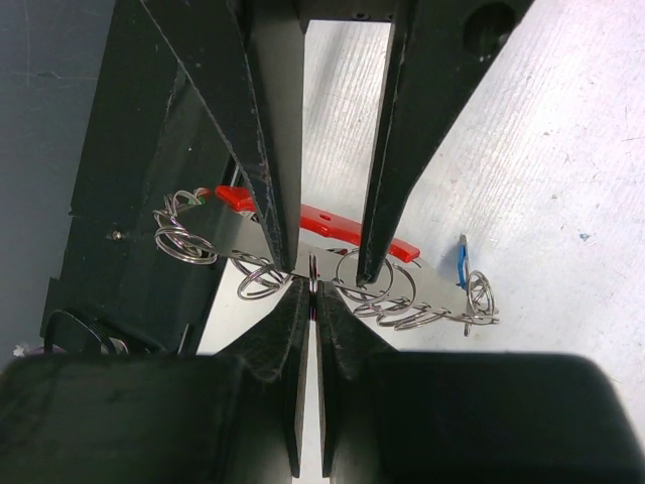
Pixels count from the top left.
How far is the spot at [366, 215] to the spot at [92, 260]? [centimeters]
~32.9 cm

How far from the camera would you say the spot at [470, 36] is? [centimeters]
~6.6 cm

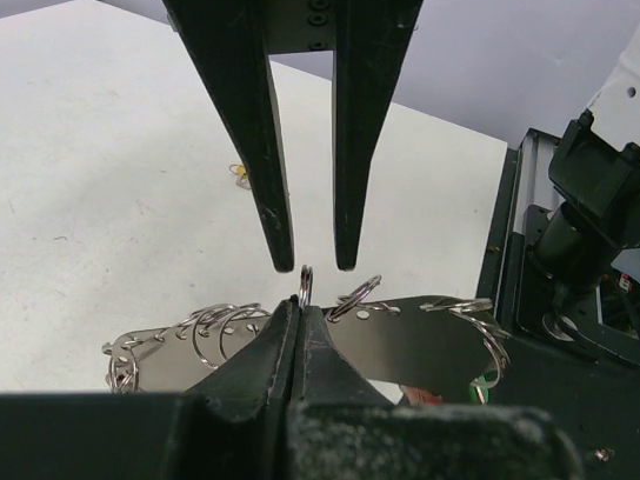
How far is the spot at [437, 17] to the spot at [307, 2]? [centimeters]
~60.2 cm

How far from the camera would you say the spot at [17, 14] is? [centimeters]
~65.8 cm

